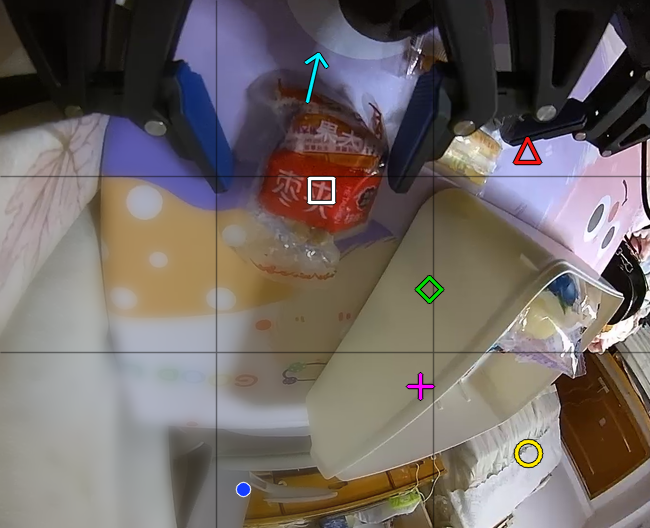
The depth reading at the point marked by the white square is 4.2 inches.
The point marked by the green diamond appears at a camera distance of 5.5 inches.
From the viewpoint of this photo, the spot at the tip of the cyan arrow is 4.0 inches away.
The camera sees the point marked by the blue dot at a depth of 24.6 inches.
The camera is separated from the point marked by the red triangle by 6.3 inches.
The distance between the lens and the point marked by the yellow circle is 54.4 inches.
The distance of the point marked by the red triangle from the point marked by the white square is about 6.3 inches.
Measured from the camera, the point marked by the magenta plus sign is 5.1 inches away.
